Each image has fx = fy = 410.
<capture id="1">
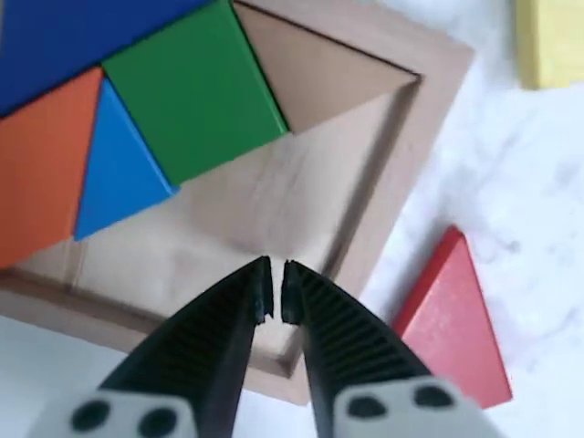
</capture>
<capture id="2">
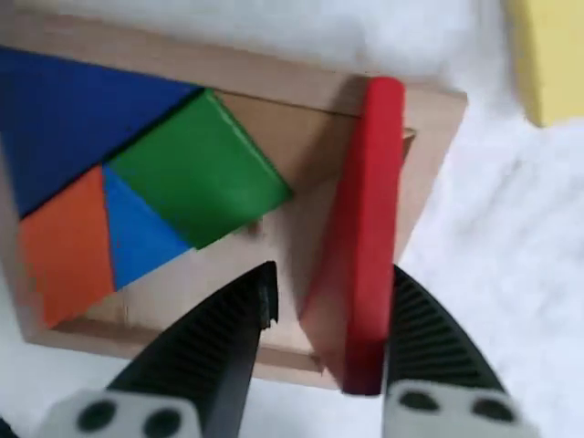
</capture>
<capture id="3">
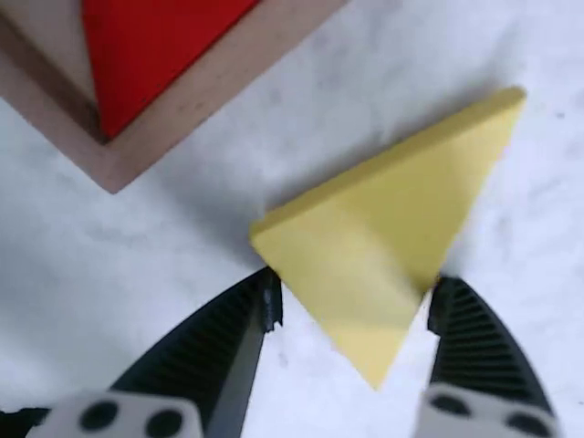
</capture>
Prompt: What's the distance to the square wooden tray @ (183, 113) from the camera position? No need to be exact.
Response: 9 centimeters

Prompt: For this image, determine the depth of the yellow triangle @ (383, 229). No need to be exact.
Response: 11 centimeters

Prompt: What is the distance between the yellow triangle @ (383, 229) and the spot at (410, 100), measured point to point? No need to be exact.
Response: 3 centimeters

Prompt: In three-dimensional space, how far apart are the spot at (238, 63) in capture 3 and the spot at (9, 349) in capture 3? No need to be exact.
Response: 16 centimeters

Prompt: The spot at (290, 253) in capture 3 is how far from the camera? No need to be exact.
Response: 11 centimeters

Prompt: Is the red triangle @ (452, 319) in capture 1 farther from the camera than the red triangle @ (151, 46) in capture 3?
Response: yep

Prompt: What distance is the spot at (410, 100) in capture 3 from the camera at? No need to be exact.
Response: 9 centimeters

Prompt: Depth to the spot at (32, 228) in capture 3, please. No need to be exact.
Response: 12 centimeters

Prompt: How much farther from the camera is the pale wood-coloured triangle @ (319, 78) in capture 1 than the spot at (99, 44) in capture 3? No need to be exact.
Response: 3 centimeters

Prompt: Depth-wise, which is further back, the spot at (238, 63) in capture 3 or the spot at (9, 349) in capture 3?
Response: the spot at (9, 349) in capture 3

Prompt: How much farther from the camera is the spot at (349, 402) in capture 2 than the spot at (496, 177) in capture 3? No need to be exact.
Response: 8 centimeters

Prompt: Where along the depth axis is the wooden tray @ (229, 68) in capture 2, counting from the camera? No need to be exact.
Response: 10 centimeters

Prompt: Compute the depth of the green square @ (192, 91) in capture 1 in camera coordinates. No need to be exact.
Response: 11 centimeters

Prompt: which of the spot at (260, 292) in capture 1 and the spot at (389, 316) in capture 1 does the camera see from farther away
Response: the spot at (389, 316) in capture 1

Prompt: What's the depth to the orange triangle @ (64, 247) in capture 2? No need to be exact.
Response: 13 centimeters

